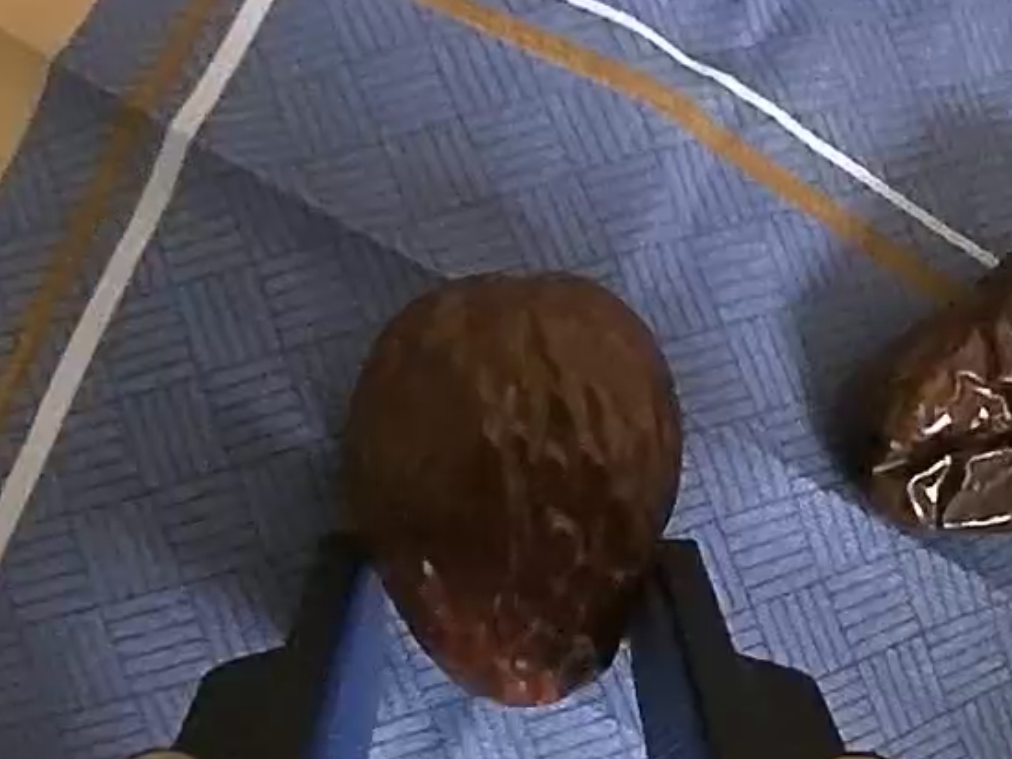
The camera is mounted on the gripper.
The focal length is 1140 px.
the dark wrinkled fruit at x=511, y=439 width, estimated: 3.3 cm
camera depth of the dark wrinkled fruit at x=511, y=439: 10.5 cm
